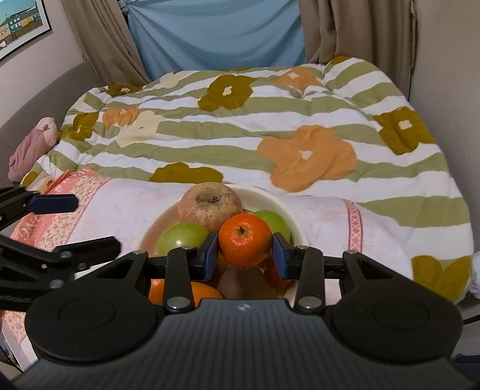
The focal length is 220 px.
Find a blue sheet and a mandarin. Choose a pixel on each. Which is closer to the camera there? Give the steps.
Blue sheet: at (175, 34), depth ≈ 119.4 cm
Mandarin: at (245, 236), depth ≈ 13.1 cm
Compare the depths: 13.1 < 119.4
Answer: mandarin
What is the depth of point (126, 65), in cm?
124.0
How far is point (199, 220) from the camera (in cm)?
21.6
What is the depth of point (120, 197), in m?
0.359
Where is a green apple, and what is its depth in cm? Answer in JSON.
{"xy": [185, 233], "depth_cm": 18.5}
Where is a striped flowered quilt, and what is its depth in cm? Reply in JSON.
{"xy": [334, 129], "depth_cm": 62.0}
